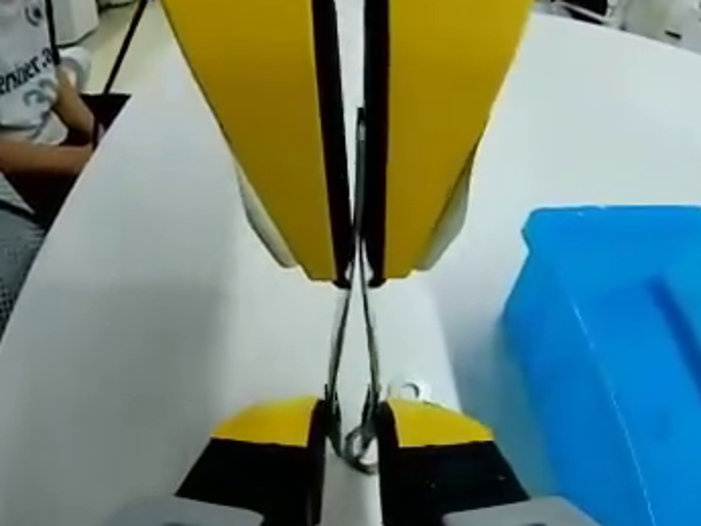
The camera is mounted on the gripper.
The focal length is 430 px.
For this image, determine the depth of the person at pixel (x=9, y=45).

18.6 inches from the camera.

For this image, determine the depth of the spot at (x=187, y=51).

1.8 inches from the camera.

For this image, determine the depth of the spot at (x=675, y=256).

6.8 inches from the camera.

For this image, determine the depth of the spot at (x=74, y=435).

5.1 inches from the camera.

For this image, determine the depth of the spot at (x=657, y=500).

4.6 inches from the camera.

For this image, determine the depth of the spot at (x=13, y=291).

7.1 inches from the camera.

